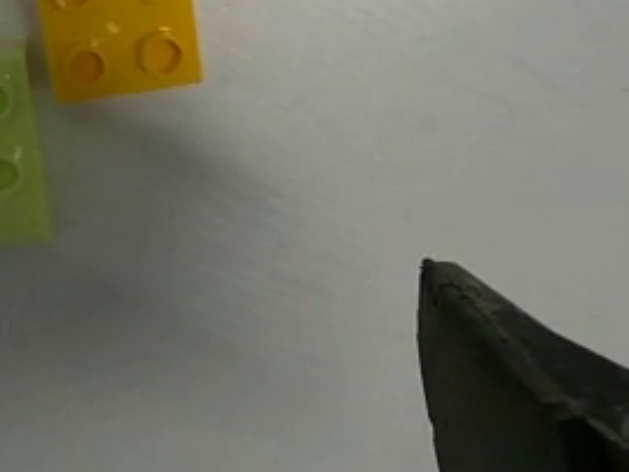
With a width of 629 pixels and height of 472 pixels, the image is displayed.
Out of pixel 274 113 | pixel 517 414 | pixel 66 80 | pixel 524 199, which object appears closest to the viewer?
pixel 517 414

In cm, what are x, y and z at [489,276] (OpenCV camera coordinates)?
(4.6, 1.1, 25.2)

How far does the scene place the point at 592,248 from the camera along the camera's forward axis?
0.256 m

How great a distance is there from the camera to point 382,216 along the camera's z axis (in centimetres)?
23.7

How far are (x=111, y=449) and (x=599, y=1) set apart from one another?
170 mm

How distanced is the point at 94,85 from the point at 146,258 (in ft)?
0.177

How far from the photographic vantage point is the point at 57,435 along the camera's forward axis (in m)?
0.238

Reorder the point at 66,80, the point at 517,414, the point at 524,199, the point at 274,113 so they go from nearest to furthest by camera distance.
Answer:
the point at 517,414 → the point at 66,80 → the point at 274,113 → the point at 524,199

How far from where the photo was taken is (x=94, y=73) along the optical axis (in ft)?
0.614

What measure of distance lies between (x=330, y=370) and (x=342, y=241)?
0.037 m

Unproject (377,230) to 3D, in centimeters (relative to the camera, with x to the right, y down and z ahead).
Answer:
(1.6, -0.2, 23.8)

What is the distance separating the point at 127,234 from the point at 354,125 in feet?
0.202

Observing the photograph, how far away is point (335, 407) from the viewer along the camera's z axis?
0.256 metres

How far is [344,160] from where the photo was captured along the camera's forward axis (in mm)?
228

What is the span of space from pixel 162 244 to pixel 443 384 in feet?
0.354

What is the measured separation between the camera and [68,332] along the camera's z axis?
0.747 feet

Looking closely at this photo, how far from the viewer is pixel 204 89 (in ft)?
0.696

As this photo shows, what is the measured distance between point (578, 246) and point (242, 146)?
9.8 cm

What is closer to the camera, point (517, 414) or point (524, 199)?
point (517, 414)

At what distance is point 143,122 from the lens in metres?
0.212

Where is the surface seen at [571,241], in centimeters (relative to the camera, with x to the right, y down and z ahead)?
(6.9, 0.1, 25.4)

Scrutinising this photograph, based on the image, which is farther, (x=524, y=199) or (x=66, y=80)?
(x=524, y=199)
